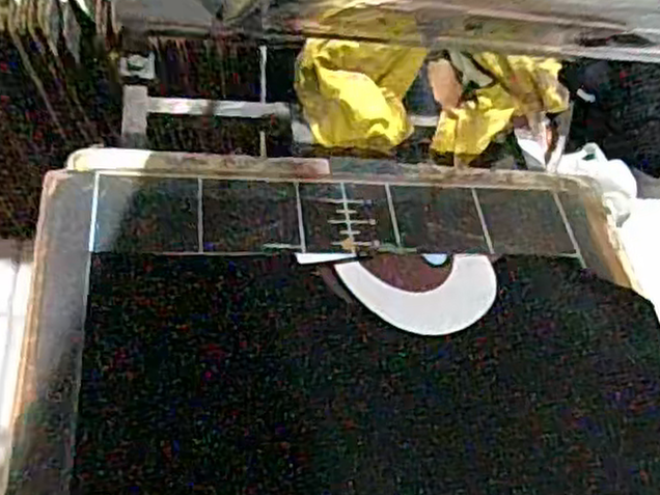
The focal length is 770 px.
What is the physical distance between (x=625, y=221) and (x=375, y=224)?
1.385 m

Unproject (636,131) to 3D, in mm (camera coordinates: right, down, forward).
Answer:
(809, -307, 1996)

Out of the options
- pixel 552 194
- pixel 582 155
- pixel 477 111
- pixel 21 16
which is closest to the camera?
pixel 552 194

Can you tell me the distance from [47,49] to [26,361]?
0.742 metres

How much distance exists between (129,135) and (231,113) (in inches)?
4.65

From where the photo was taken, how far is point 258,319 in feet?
2.315

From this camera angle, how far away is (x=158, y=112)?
0.883 meters

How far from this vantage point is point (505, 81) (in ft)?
3.117

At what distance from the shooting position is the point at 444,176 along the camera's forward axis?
844 millimetres

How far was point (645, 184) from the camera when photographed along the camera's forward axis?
202.8 cm

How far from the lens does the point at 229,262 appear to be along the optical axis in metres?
0.737

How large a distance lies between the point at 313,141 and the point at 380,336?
0.951 feet

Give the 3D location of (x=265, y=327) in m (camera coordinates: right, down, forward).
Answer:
(-0.059, 0.073, 0.700)

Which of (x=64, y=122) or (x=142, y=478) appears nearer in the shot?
(x=142, y=478)

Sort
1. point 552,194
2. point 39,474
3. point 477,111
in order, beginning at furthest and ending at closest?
point 477,111, point 552,194, point 39,474

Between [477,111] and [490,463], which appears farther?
[477,111]

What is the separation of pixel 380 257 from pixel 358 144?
176 millimetres

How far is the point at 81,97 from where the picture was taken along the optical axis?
1280mm

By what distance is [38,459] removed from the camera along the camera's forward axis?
1.942 ft

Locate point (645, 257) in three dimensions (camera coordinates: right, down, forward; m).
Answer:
(0.835, 0.027, 1.996)

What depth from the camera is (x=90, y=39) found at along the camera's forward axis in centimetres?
126.8

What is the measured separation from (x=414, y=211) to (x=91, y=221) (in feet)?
1.061
